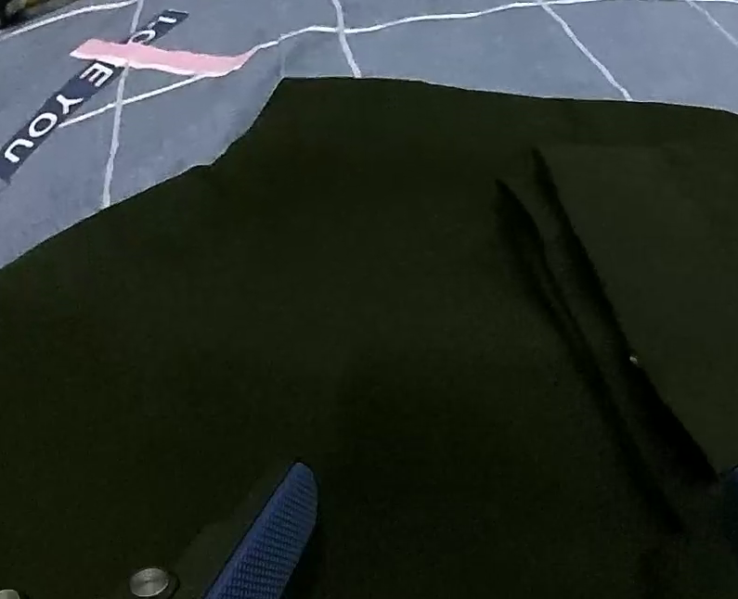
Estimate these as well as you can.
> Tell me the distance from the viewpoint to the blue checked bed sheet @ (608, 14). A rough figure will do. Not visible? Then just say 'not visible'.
30 cm
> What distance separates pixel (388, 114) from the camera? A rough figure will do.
21 cm
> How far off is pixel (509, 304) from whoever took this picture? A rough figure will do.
17 cm
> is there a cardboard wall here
No
